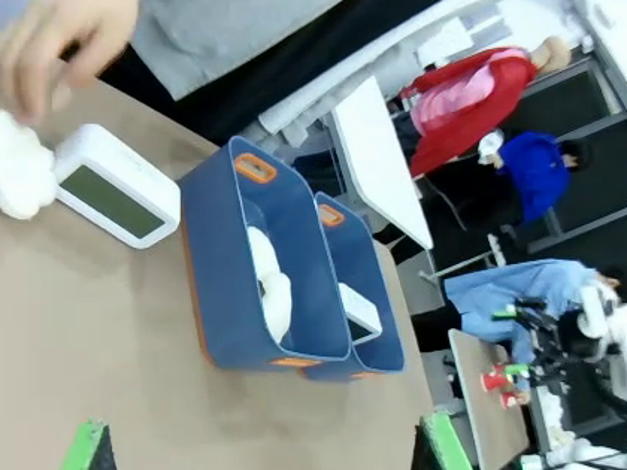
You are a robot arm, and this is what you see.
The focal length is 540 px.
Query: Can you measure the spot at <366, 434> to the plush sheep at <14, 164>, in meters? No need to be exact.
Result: 0.68 m
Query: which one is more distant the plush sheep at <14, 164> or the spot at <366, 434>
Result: The spot at <366, 434>
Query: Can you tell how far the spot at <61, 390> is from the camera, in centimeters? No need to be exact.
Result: 41 cm
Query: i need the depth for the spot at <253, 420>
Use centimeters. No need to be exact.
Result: 61 cm
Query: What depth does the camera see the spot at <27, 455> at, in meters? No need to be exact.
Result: 0.35 m
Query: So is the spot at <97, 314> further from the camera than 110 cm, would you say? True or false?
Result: False
